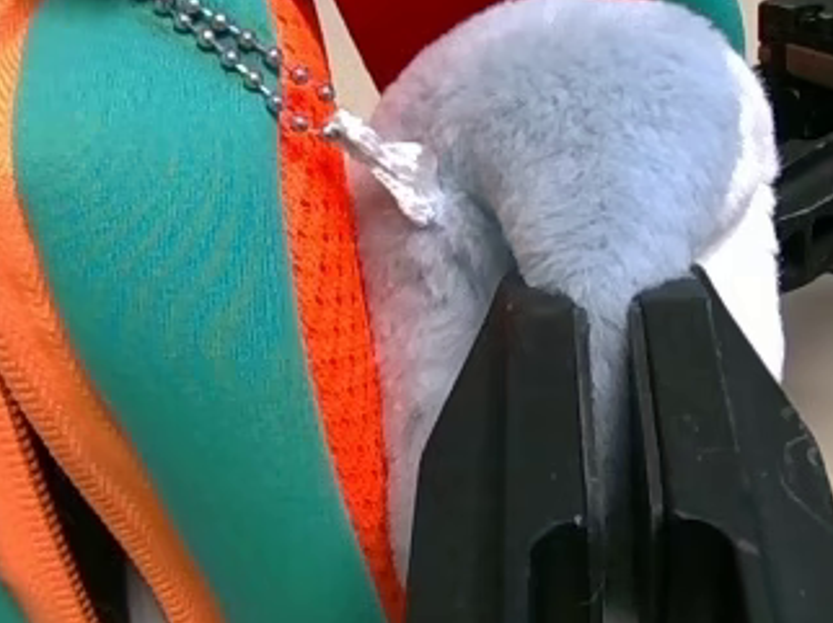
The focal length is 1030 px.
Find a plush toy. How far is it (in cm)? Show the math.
Position in the image: (578, 158)
Edge pixels: (368, 298), (775, 241)
Apparent size = √((775 − 368)² + (298 − 241)²) = 411 px
Real size ≈ 5.4 cm
Distance from the camera = focal length × real size ÷ apparent size = 1030 × 5.4 ÷ 411 = 13.5 cm
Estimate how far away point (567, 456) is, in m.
0.092
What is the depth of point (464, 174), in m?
0.130
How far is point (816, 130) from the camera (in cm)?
26.0
